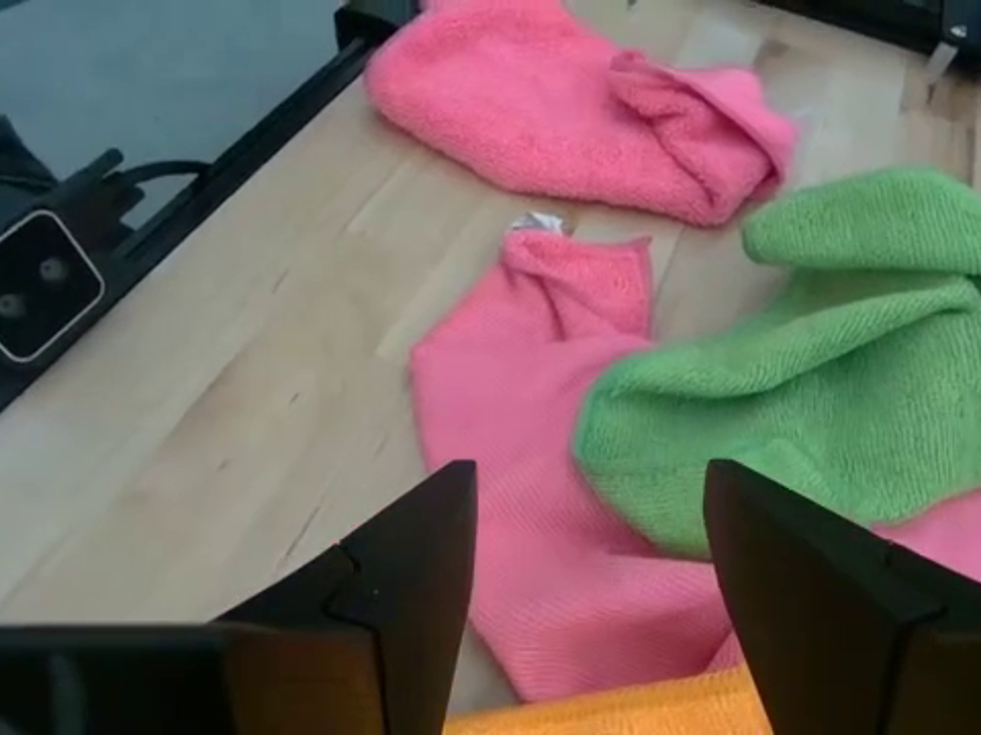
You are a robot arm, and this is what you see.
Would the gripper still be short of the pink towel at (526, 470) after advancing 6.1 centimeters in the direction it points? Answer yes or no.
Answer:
yes
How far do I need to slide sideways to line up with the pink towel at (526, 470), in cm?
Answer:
Close to 1.6 centimeters left.
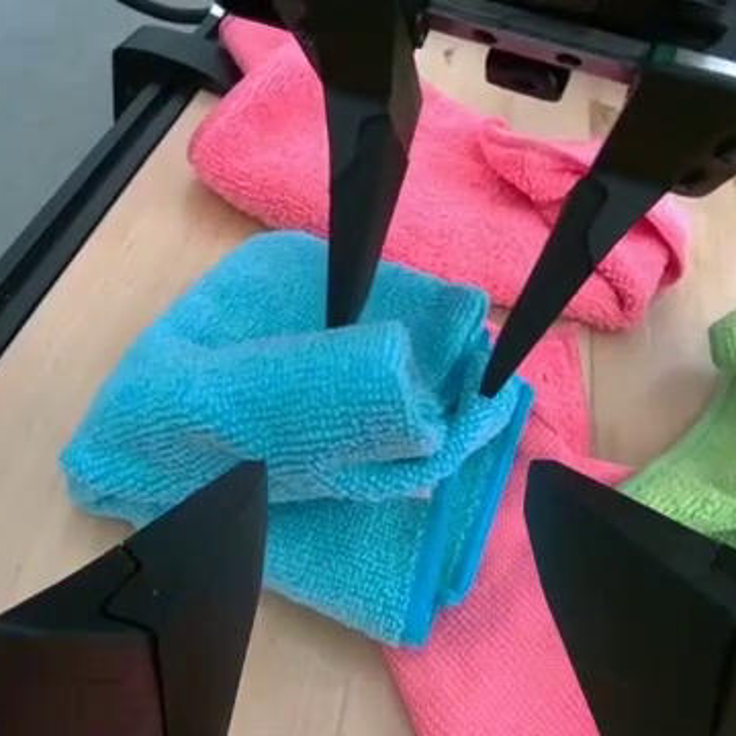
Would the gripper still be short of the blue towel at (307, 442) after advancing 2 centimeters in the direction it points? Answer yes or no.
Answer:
yes
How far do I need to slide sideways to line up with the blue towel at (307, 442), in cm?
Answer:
Close to 1.9 centimeters left.
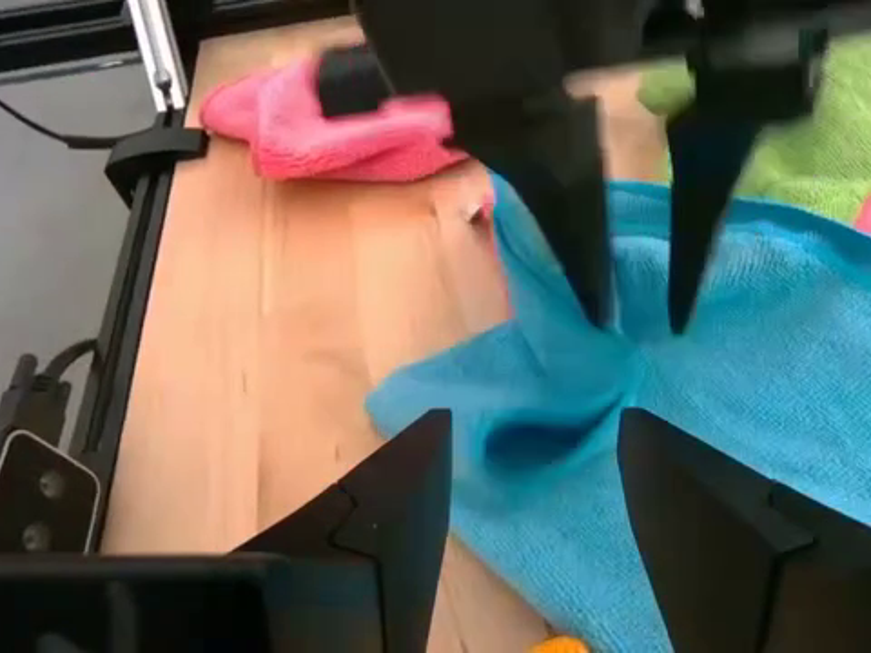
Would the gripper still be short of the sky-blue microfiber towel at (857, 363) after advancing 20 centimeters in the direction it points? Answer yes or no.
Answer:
no
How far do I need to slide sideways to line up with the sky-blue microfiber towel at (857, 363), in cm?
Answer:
Close to 11.6 centimeters right.
